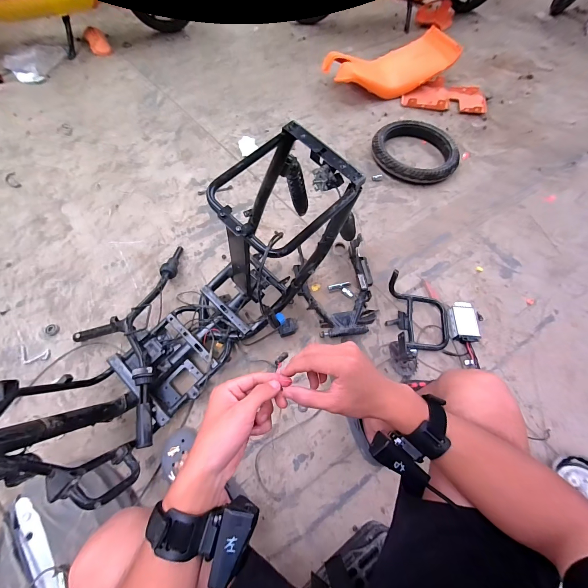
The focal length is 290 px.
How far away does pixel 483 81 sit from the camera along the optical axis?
65.62 inches

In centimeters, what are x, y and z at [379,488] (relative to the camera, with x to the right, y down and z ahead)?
(21.2, 48.4, 72.3)

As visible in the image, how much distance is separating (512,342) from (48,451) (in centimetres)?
135.4

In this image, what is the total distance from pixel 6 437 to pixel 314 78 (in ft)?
6.007

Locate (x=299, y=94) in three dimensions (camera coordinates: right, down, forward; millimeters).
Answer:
(29, -1025, 1494)

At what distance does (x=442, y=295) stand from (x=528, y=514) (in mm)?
778

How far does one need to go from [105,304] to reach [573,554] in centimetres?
108.7

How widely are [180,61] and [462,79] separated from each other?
5.147ft

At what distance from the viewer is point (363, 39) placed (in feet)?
5.924

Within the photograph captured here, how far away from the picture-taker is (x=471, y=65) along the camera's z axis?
164.3 cm

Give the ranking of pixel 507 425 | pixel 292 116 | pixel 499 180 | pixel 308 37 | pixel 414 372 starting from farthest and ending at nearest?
pixel 308 37 > pixel 292 116 > pixel 499 180 > pixel 414 372 > pixel 507 425

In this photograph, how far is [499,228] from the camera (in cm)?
116.5

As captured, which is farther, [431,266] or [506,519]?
[431,266]

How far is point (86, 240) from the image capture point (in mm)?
1035

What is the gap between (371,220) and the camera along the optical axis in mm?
1127

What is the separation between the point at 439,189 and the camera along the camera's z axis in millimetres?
1225

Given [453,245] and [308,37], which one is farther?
[308,37]

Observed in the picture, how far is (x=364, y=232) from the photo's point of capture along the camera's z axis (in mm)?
1100

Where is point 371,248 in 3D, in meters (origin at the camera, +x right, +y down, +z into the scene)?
(0.283, -0.167, 1.068)

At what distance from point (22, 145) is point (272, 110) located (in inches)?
43.13

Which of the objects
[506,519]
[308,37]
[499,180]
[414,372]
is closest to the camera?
[506,519]

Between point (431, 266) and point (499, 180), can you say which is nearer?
point (431, 266)

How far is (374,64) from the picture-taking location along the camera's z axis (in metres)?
1.425
